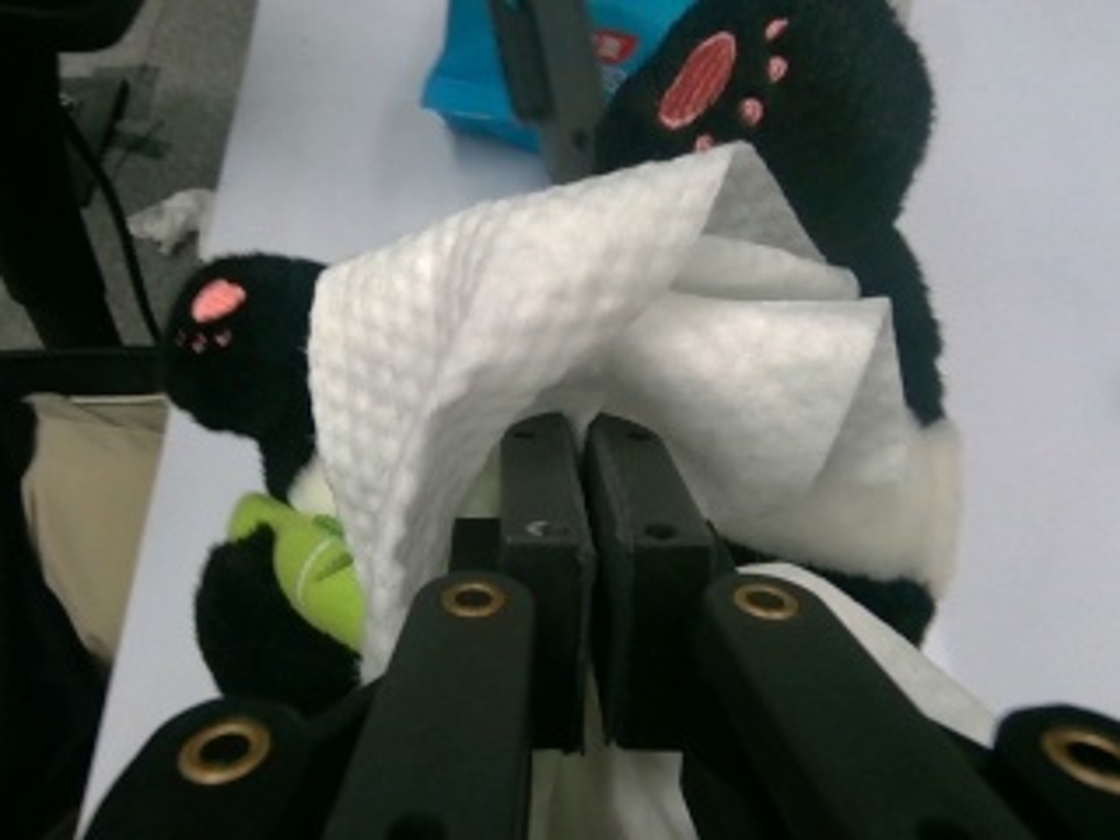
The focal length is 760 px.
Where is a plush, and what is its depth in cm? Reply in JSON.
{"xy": [792, 78], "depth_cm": 12.4}
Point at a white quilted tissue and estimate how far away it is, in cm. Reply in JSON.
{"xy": [635, 295], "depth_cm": 9.9}
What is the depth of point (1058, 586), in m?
0.226
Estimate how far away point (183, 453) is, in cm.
24.8
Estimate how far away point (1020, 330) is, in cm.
27.0
